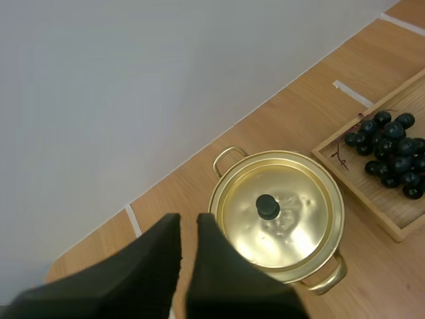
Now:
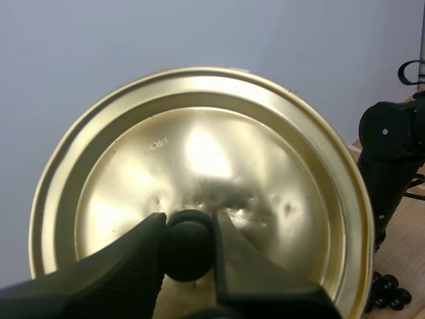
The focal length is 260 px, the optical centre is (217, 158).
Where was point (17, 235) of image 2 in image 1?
out of view
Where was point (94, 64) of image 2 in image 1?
out of view
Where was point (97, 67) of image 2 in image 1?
out of view
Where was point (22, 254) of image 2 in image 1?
out of view
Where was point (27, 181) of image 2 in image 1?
out of view
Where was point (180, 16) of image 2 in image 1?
out of view
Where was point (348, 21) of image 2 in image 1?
out of view
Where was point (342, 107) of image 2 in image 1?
out of view
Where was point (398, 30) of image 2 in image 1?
out of view
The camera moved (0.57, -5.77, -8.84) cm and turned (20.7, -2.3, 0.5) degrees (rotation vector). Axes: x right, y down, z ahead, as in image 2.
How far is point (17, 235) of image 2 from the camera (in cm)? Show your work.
Match in image 1: out of view, so can't triangulate
Depth ≈ 35.0 cm
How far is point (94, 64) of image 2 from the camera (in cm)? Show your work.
Match in image 1: out of view, so can't triangulate
Depth ≈ 30.9 cm
